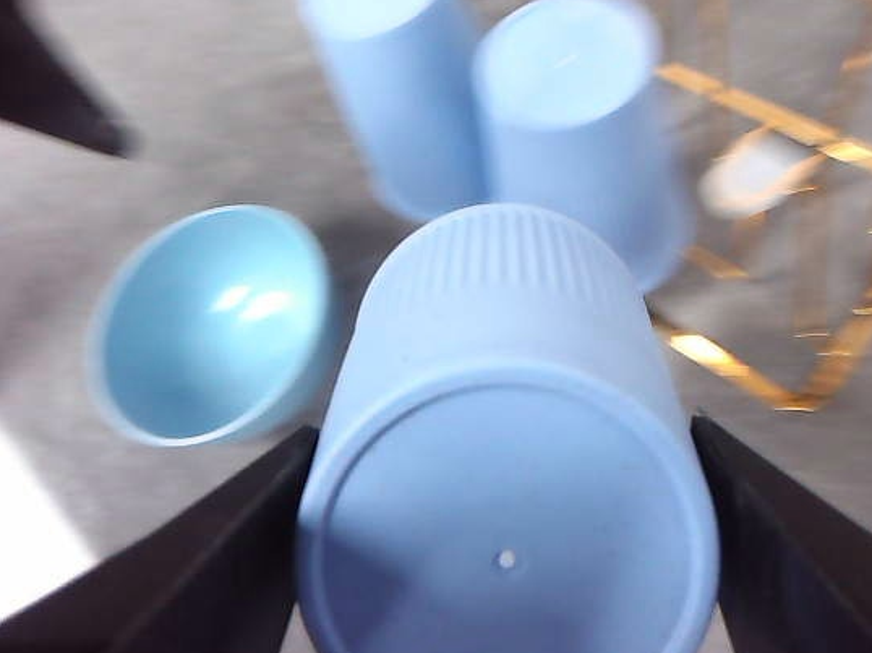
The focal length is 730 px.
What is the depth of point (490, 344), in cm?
9.1
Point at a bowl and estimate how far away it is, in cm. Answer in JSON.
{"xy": [214, 344], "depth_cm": 36.2}
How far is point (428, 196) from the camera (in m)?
0.290
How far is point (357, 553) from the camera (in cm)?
9.2
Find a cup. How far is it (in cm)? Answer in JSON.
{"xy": [506, 509], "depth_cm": 9.2}
